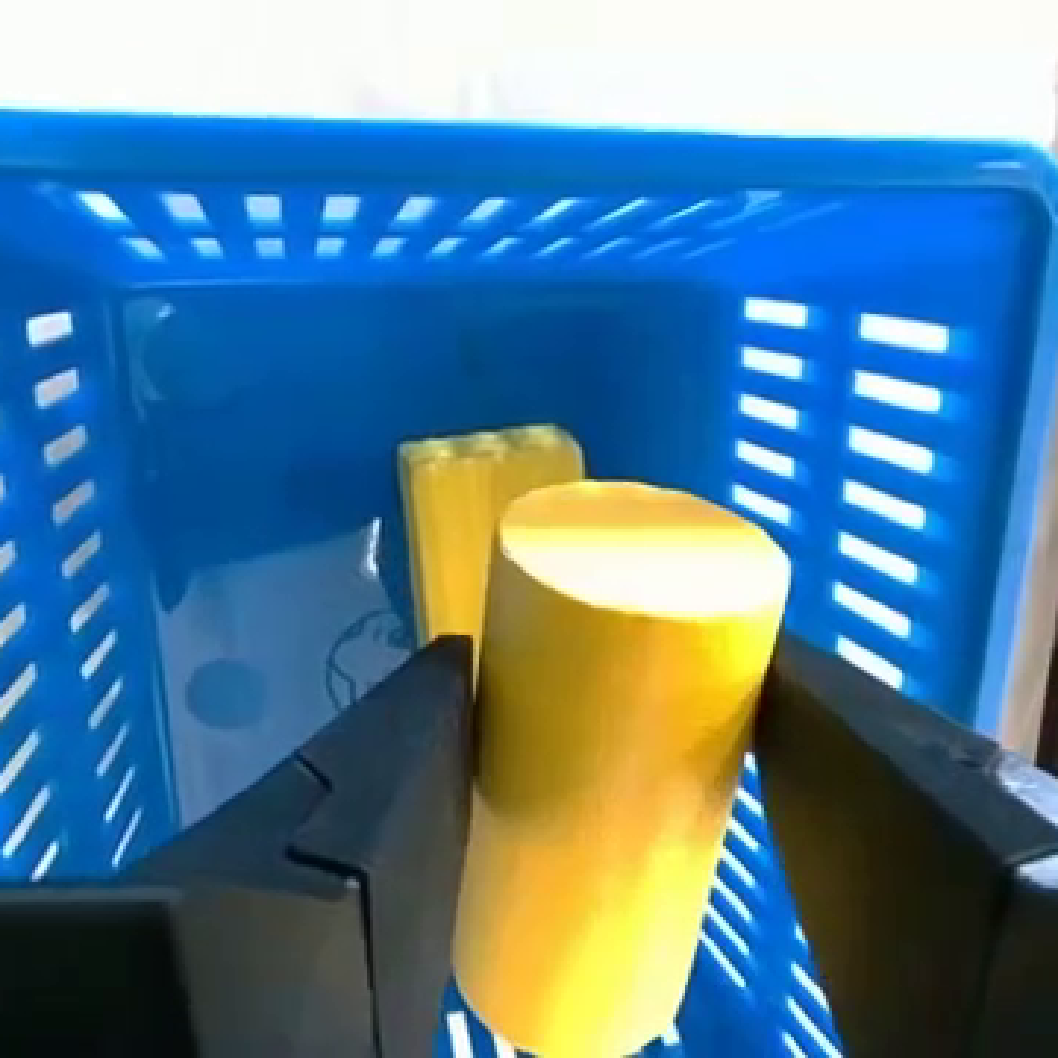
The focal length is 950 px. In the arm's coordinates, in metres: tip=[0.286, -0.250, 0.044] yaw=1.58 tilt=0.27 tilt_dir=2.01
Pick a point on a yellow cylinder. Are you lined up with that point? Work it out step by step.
Yellow cylinder: at (609, 747)
Where the gripper would land: (635, 680)
Error right in the picture: about -0.009 m
Error up in the picture: about 0.002 m
Picture right, in the arm's axes = (cos(yaw), sin(yaw)) = (cos(1.58), sin(1.58)) = (-0.009, 1.000)
Picture up, in the arm's axes = (-sin(yaw), cos(yaw)) = (-1.000, -0.009)
Move = error right * picture right + error up * picture up = -0.009 * (-0.009, 1.000) + 0.002 * (-1.000, -0.009) = (-0.002, -0.009) m
New position = tip + move = (0.286, -0.250) + (-0.002, -0.009) = (0.284, -0.259) m
Length of the move = sqrt((-0.002)^2 + (-0.009)^2) = 0.009 m
Lined up (within 0.02 m)? 0.009 < 0.02, so yes
